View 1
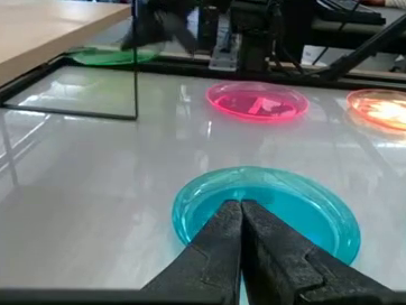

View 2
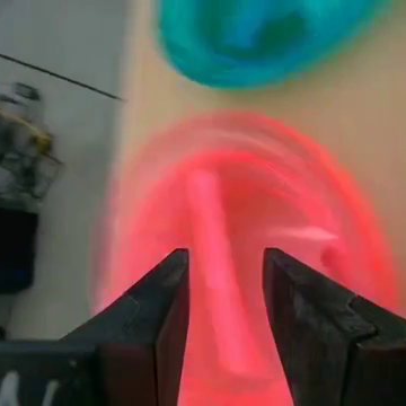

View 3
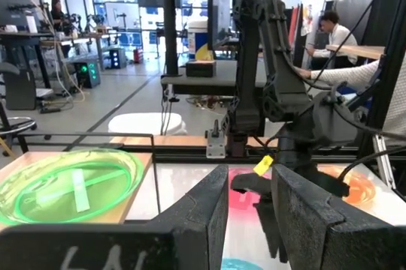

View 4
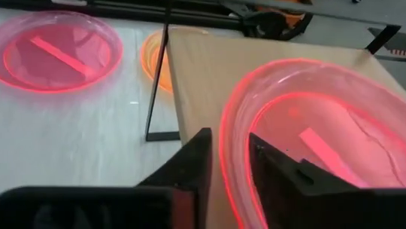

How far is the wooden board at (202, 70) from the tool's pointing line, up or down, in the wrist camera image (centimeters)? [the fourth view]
1.6 up
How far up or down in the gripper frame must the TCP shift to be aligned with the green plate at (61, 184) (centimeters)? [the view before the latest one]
10.5 down
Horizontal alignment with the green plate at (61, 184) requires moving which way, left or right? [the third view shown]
left
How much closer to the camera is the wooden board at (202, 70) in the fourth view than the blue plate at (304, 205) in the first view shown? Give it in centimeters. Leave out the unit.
18.1
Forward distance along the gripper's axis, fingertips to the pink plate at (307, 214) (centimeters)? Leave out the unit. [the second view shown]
5.0
